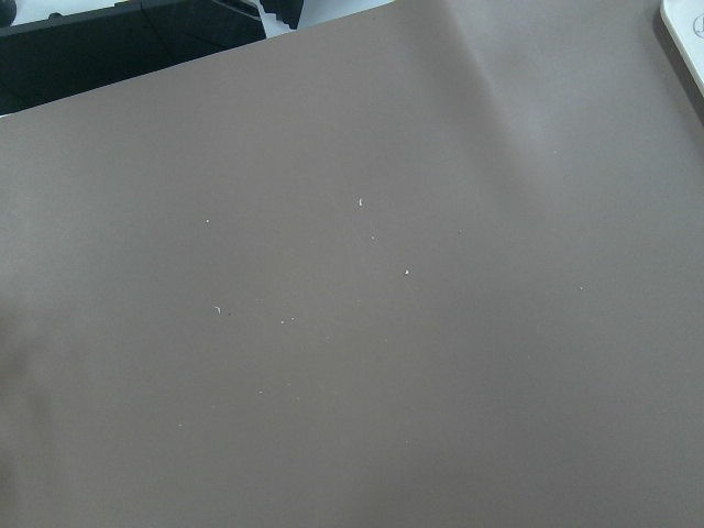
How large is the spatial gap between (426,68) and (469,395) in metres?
0.320

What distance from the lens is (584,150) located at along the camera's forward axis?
0.487m

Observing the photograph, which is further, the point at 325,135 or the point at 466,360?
the point at 325,135

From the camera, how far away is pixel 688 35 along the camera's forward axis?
507 millimetres

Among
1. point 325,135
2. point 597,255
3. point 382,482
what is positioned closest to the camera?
point 382,482

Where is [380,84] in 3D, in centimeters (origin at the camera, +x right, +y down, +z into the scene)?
(2.8, -18.3, 51.3)

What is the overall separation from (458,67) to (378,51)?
0.082 m

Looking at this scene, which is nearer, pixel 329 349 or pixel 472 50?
pixel 329 349

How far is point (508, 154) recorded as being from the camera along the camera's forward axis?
48.9 cm

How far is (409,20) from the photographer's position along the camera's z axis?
20.83 inches

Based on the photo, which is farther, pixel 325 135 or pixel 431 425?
pixel 325 135

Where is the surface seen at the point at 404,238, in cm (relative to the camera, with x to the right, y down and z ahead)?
(4.8, -2.7, 47.3)

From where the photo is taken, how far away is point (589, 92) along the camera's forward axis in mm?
501

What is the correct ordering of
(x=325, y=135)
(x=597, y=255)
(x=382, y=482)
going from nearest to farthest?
1. (x=382, y=482)
2. (x=597, y=255)
3. (x=325, y=135)

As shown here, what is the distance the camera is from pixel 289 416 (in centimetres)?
43.9

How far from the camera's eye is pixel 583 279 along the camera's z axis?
0.457 m

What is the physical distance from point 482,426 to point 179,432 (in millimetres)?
258

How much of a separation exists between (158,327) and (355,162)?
238mm

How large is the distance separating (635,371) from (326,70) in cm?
40.2

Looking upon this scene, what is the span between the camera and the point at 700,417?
0.426m

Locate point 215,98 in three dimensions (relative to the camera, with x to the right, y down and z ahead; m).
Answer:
(-0.139, -0.170, 0.516)

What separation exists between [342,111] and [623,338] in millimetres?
332

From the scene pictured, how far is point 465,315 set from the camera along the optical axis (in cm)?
45.4
